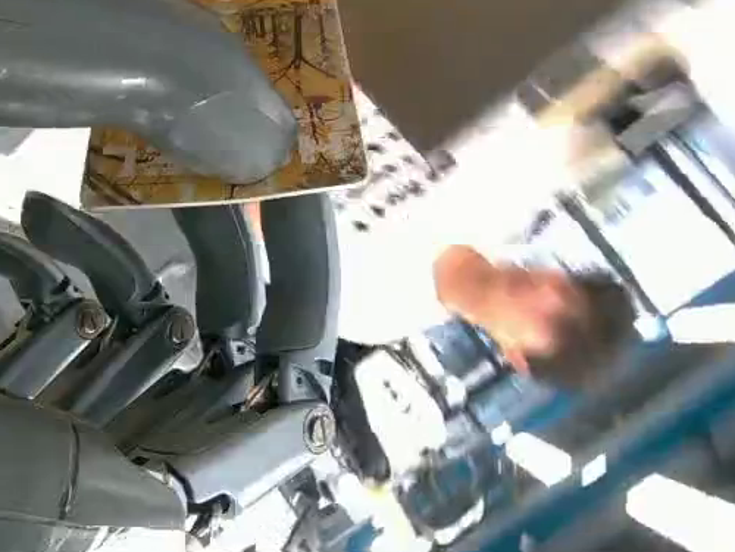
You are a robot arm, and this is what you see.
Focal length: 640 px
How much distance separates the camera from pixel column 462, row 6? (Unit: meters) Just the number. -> 0.33
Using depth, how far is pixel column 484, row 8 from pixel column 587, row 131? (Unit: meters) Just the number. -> 2.83
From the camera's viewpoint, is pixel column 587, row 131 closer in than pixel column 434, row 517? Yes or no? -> no
